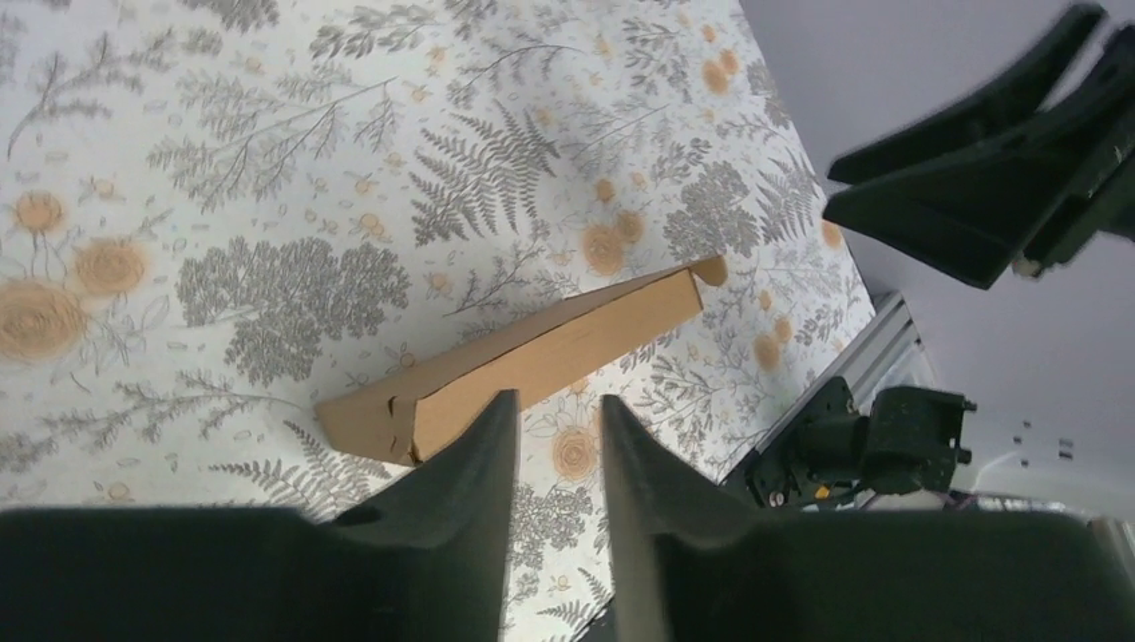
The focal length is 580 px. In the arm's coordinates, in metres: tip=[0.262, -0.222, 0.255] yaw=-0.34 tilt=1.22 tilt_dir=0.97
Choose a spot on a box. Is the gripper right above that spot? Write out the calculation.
Box: at (403, 415)
Going straight down, the gripper lands at: (381, 437)
Error right in the picture: about -0.005 m (measured parallel to the ground, though from here the point appears right of the landing spot)
Error up in the picture: about 0.007 m
Picture right, in the arm's axes = (cos(yaw), sin(yaw)) = (cos(-0.34), sin(-0.34)) = (0.943, -0.333)
Picture up, in the arm's axes = (-sin(yaw), cos(yaw)) = (0.333, 0.943)
Move = error right * picture right + error up * picture up = -0.005 * (0.943, -0.333) + 0.007 * (0.333, 0.943) = (-0.002, 0.008) m
Goal = tip + move = (0.262, -0.222) + (-0.002, 0.008) = (0.260, -0.214) m
Distance to move = sqrt((-0.002)^2 + 0.008^2) = 0.008 m
Lined up (within 0.02 m)? 0.008 < 0.02, so yes
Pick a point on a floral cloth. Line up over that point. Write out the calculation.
Floral cloth: at (320, 181)
Going straight down, the gripper lands at: (381, 437)
Error right in the picture: about -0.027 m
Error up in the picture: about 0.167 m
Picture right, in the arm's axes = (cos(yaw), sin(yaw)) = (cos(-0.34), sin(-0.34)) = (0.943, -0.333)
Picture up, in the arm's axes = (-sin(yaw), cos(yaw)) = (0.333, 0.943)
Move = error right * picture right + error up * picture up = -0.027 * (0.943, -0.333) + 0.167 * (0.333, 0.943) = (0.030, 0.166) m
Goal = tip + move = (0.262, -0.222) + (0.030, 0.166) = (0.292, -0.056) m
Distance to move = sqrt(0.030^2 + 0.166^2) = 0.169 m
Already lined up (within 0.02 m)? 0.169 >= 0.02, so no
